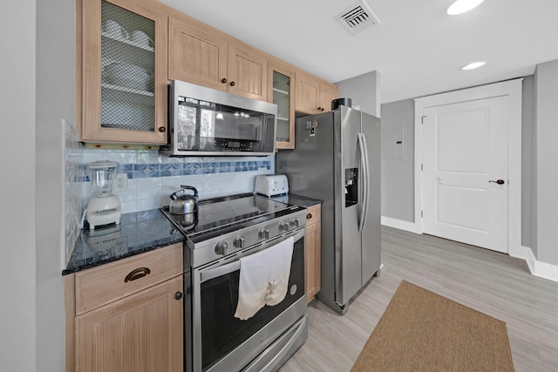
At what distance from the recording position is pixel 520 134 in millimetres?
2797

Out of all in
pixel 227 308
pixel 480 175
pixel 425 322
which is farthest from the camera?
pixel 480 175

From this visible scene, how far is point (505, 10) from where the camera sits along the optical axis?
1.48 meters

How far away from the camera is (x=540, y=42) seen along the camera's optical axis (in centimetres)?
190

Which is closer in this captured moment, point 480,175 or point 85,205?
point 85,205

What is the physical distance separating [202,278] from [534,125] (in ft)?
13.2

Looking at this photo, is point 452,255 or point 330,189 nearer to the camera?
point 330,189

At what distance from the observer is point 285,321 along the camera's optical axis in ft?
4.91

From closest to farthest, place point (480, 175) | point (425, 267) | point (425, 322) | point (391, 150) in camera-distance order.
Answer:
point (425, 322) → point (425, 267) → point (480, 175) → point (391, 150)

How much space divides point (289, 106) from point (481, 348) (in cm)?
251

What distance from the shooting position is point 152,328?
1.00 meters

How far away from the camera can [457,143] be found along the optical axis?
330 centimetres

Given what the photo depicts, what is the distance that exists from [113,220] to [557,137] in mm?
4249

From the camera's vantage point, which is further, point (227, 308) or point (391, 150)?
point (391, 150)

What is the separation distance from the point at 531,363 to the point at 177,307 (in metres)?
2.32

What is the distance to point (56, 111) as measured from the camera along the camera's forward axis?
0.71 metres

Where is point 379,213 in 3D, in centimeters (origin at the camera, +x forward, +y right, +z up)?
(241, 117, -32)

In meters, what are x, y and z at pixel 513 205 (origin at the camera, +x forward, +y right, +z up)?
(2.89, 3.25, -0.27)

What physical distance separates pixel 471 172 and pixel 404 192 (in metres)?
0.99

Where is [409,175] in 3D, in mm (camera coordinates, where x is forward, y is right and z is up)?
(3834, 2403, 193)

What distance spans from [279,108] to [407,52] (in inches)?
54.7

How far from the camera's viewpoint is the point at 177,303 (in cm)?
108

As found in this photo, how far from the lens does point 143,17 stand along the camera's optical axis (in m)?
1.28
